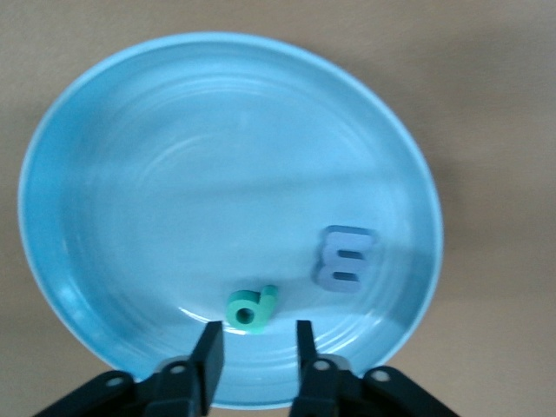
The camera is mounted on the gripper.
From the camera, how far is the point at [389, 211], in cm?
around 16.2 cm
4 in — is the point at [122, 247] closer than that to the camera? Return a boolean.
false
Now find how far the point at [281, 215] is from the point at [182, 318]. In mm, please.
around 88 mm
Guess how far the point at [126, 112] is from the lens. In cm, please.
around 14.6 cm
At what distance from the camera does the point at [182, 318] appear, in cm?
around 19.7 cm
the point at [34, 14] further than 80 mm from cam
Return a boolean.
true
